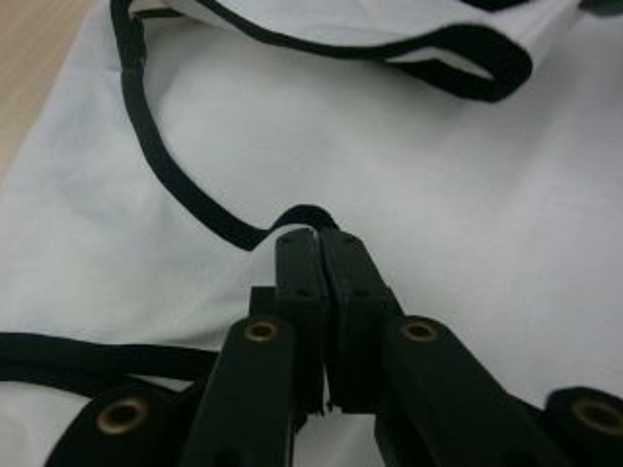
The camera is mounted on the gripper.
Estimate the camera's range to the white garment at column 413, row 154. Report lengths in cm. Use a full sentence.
The white garment at column 413, row 154 is at a depth of 15cm.

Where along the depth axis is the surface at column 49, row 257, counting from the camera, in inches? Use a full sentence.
The surface at column 49, row 257 appears at a camera distance of 6in.

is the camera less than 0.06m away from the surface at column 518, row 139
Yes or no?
no

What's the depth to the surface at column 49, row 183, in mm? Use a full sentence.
The range from the camera to the surface at column 49, row 183 is 171mm.

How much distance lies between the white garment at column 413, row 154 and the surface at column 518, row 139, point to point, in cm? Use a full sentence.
Going straight from the white garment at column 413, row 154 to the surface at column 518, row 139 covers 3cm.

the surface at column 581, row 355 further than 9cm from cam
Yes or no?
yes

